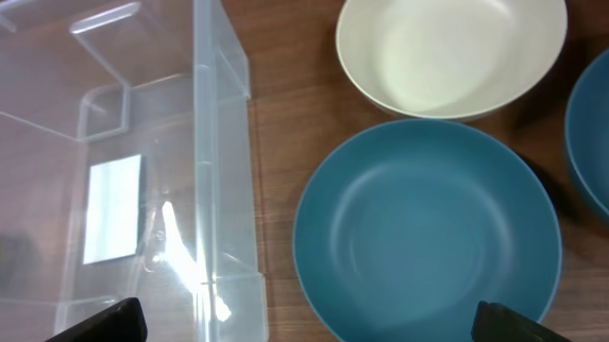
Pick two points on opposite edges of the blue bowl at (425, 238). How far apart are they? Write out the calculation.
Physical size ~ 19.9 cm
Edge pixels: (322, 320), (528, 168)
Size in pixels = sqrt((528 - 322)**2 + (320 - 168)**2) = 256 px
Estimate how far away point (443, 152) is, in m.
0.313
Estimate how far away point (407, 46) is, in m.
0.376
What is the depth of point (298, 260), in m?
0.283
